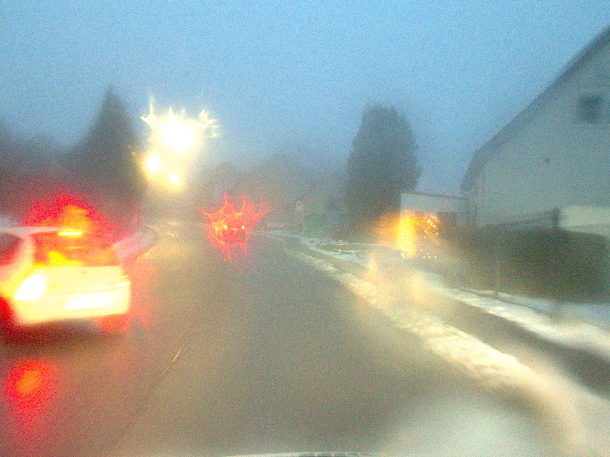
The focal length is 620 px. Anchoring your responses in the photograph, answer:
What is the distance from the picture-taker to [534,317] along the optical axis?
9.98 m

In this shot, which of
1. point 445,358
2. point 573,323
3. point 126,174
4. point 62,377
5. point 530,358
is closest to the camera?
point 62,377

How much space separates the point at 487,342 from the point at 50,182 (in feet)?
66.0

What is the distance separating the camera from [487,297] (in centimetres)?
1270

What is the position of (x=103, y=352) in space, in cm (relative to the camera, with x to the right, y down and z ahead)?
(-252, 148, 774)

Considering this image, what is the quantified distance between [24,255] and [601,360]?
7.12 metres

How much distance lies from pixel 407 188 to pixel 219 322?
98.0ft

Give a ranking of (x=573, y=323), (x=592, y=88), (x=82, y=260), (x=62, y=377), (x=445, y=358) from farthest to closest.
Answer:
(x=592, y=88)
(x=573, y=323)
(x=82, y=260)
(x=445, y=358)
(x=62, y=377)

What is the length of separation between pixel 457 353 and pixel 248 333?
3020 mm

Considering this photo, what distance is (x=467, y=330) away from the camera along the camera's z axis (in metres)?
8.62

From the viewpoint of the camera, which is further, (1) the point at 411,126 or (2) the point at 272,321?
(1) the point at 411,126

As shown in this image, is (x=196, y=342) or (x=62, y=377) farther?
(x=196, y=342)

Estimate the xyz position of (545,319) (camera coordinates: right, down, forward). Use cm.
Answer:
(382, 138, 972)

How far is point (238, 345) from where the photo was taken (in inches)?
315

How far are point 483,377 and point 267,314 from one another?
185 inches

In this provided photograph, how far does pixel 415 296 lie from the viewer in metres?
13.3

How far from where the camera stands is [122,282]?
8.28m

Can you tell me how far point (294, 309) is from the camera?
1139 centimetres

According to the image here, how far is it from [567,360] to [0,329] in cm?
665

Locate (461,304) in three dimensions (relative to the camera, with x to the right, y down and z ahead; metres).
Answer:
(3.14, 1.45, 12.27)

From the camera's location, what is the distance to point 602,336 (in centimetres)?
806

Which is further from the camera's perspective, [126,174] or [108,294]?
[126,174]

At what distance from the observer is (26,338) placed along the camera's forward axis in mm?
7438
